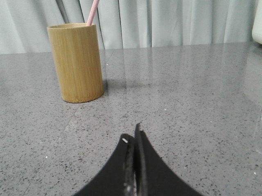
The sideways and vertical offset from the gripper's axis to the chopstick seen at x=93, y=12 is 64 mm left and 78 mm up.
The three-part move needed to put the fingertips on the cylinder seen at x=76, y=62 is 92 mm left, 1 mm up and 232 mm forward.
The image puts the chopstick seen at x=93, y=12 at a depth of 325 mm.
